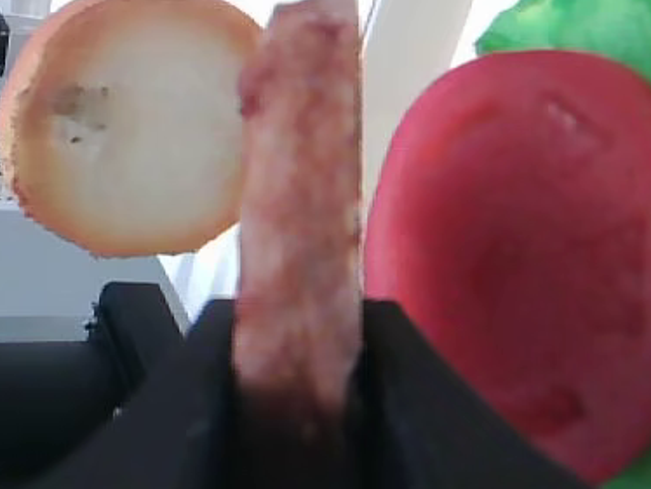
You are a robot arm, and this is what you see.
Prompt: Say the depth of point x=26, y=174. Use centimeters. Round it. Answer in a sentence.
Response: From where the picture was taken, point x=26, y=174 is about 26 centimeters away.

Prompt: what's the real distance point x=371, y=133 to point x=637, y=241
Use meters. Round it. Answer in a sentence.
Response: Point x=371, y=133 and point x=637, y=241 sit about 0.11 meters from each other.

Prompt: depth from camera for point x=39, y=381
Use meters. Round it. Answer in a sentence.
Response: Seen from the camera, point x=39, y=381 lies at a depth of 0.41 meters.

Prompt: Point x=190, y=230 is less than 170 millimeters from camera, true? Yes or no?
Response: no

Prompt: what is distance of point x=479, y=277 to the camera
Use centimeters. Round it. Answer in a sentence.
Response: Point x=479, y=277 is at a depth of 17 centimeters.

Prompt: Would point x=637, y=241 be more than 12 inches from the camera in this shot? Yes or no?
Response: no

